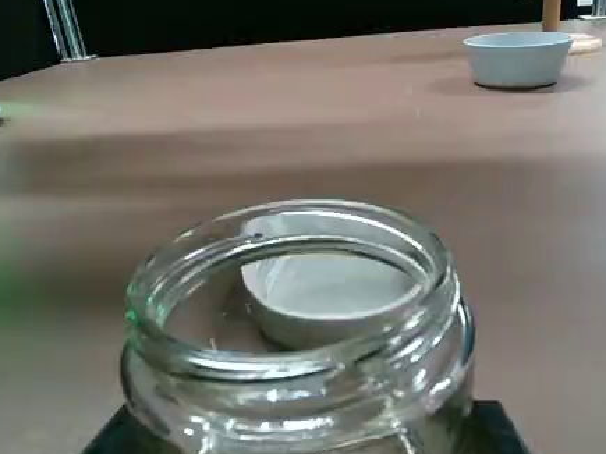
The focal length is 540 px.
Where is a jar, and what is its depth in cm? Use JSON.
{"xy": [328, 444], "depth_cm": 11.2}
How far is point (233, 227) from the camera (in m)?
0.171
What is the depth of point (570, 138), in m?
0.416
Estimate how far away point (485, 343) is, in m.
0.202
